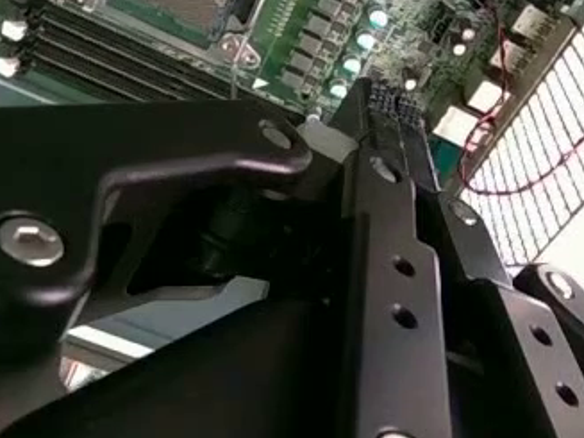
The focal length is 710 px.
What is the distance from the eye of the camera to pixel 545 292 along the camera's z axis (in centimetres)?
12.1

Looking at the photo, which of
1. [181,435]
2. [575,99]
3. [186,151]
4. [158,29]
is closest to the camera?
[181,435]

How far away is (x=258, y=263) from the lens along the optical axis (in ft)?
0.387

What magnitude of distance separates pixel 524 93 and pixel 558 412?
0.254 metres

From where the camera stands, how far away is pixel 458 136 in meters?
0.332

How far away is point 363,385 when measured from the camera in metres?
0.074

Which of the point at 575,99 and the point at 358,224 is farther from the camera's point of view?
the point at 575,99

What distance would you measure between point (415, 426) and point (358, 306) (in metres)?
0.018

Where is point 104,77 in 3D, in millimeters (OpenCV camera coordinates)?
(-93, -70, 363)

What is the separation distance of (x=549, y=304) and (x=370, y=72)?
0.245 metres

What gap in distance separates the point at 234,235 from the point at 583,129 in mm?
171

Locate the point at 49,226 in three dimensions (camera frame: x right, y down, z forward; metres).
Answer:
(-0.026, 0.001, 0.078)

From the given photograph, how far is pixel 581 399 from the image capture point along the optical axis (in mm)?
90

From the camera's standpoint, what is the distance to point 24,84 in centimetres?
36.8

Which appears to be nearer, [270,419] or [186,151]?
[270,419]

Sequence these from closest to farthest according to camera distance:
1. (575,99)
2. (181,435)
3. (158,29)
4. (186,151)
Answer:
(181,435) < (186,151) < (575,99) < (158,29)

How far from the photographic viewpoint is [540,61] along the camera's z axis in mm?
313

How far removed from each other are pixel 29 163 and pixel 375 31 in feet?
0.893

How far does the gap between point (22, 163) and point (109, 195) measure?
0.011 meters

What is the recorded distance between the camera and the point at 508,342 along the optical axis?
9.6cm

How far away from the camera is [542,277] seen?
4.88 inches

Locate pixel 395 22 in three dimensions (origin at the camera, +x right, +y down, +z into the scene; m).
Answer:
(0.049, -0.091, 0.333)
